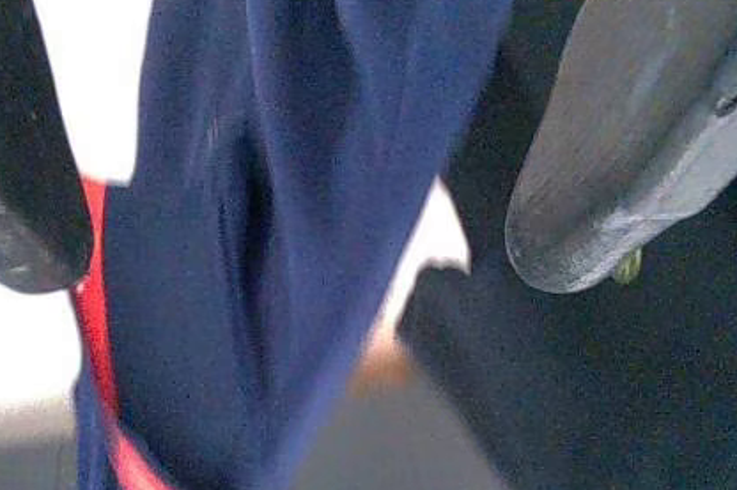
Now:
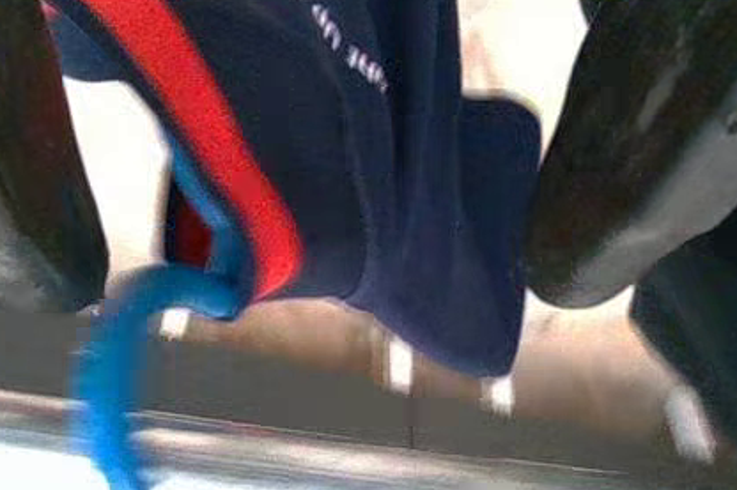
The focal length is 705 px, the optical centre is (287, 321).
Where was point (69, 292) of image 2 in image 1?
on the gripper
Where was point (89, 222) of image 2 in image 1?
on the gripper
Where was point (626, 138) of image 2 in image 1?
on the gripper
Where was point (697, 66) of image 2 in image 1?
on the gripper
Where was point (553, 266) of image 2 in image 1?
on the gripper
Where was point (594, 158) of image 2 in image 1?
on the gripper
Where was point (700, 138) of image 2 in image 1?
on the gripper
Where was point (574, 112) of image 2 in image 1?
on the gripper
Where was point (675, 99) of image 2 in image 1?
on the gripper
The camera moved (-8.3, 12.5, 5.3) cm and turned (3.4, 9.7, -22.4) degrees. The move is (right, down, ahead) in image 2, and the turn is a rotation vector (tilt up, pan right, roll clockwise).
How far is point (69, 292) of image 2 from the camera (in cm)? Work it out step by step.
Same point in image 1: it moves with the camera, so can't triangulate
Depth ≈ 9.4 cm
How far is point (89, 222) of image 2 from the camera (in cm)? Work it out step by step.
Same point in image 1: it moves with the camera, so can't triangulate
Depth ≈ 9.9 cm
